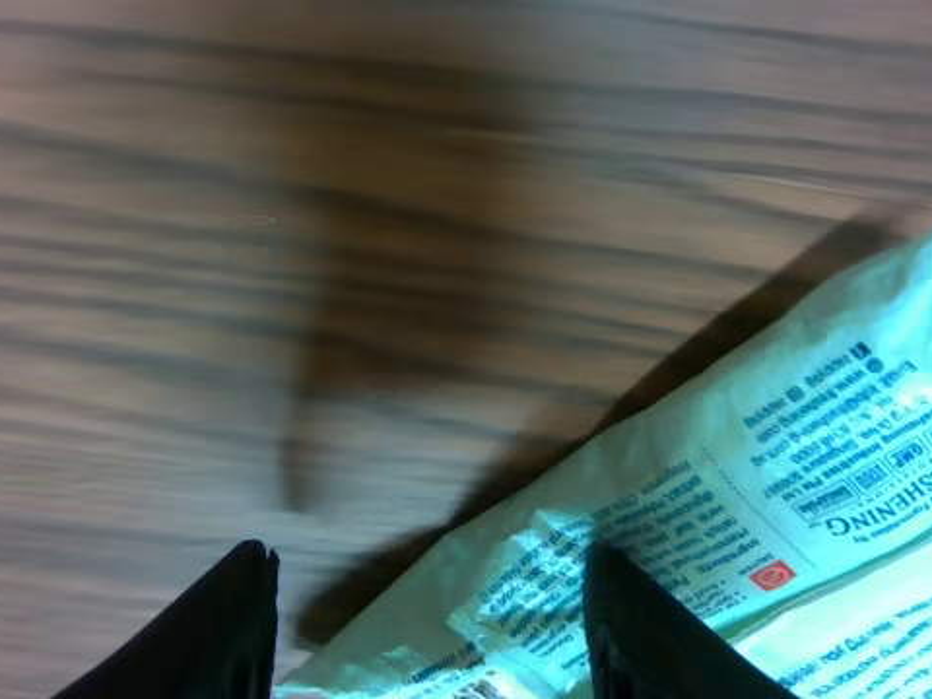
How do I reposition the tool tip sideways and up or down so it's aimed at the teal packet in meters? A rough figure will do. Right: 0.06 metres, up: 0.02 metres
